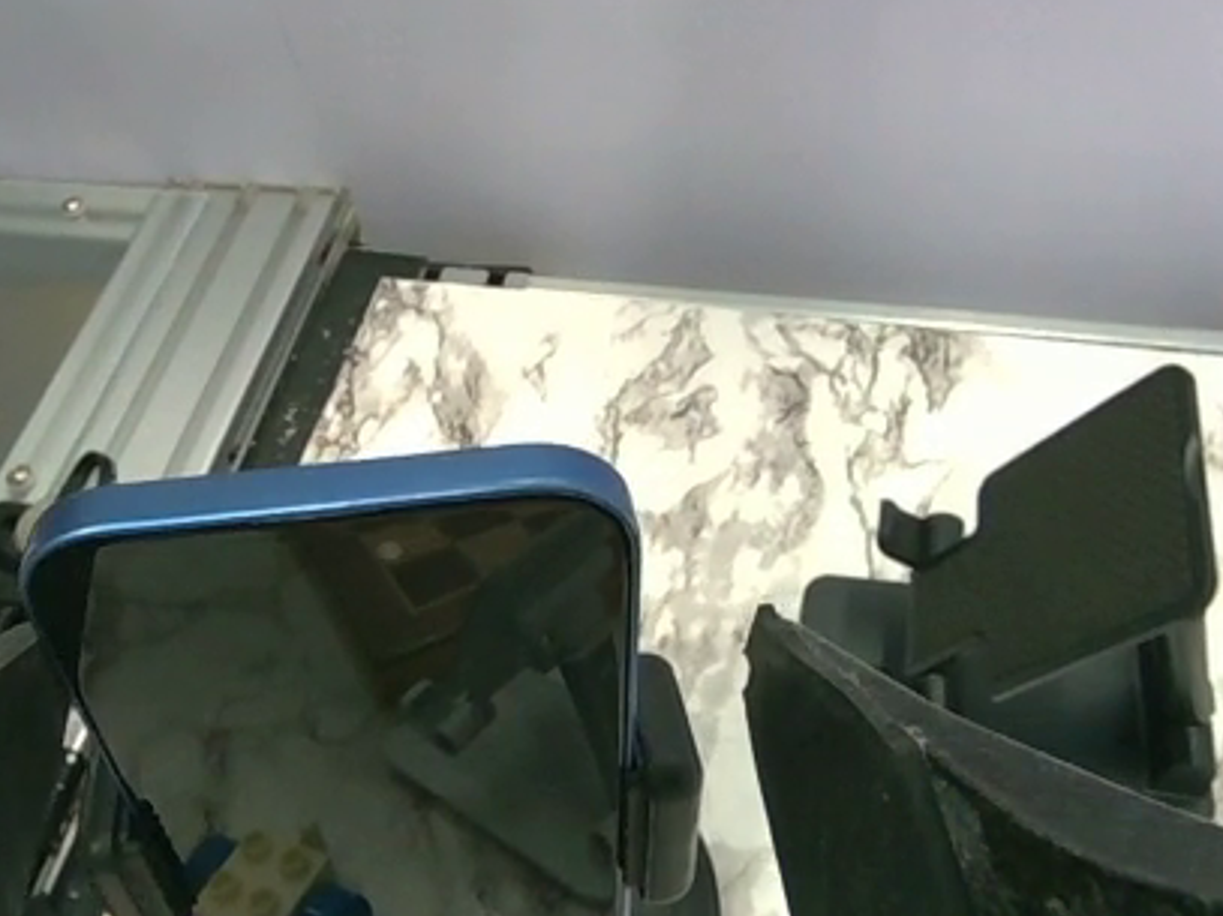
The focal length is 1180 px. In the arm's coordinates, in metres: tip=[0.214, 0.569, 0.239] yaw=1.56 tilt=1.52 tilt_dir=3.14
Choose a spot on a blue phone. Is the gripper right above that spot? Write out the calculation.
Blue phone: at (356, 668)
Going straight down, the gripper lands at: (404, 649)
Offset right in the picture ≈ -0.005 m
Offset up in the picture ≈ -0.003 m
Picture right, in the arm's axes = (cos(yaw), sin(yaw)) = (cos(1.56), sin(1.56)) = (0.011, 1.000)
Picture up, in the arm's axes = (-sin(yaw), cos(yaw)) = (-1.000, 0.011)
Move = offset right × picture right + offset up × picture up = -0.005 × (0.011, 1.000) + (-0.003) × (-1.000, 0.011) = (0.003, -0.005) m
Target = tip + move = (0.214, 0.569) + (0.003, -0.005) = (0.217, 0.564) m
Distance to move = √(0.003² + (-0.005)²) = 0.006 m
Lined up (within 0.02 m)? 0.006 < 0.02, so yes
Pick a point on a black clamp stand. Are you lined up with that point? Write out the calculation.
Black clamp stand: at (1050, 623)
Going straight down, the gripper lands at: (404, 649)
Offset right in the picture ≈ 0.133 m
Offset up in the picture ≈ 0.067 m
Picture right, in the arm's axes = (cos(yaw), sin(yaw)) = (cos(1.56), sin(1.56)) = (0.011, 1.000)
Picture up, in the arm's axes = (-sin(yaw), cos(yaw)) = (-1.000, 0.011)
Move = offset right × picture right + offset up × picture up = 0.133 × (0.011, 1.000) + 0.067 × (-1.000, 0.011) = (-0.066, 0.134) m
Target = tip + move = (0.214, 0.569) + (-0.066, 0.134) = (0.148, 0.703) m
Distance to move = √((-0.066)² + 0.134²) = 0.149 m
Lined up (within 0.02 m)? 0.149 ≥ 0.02, so no
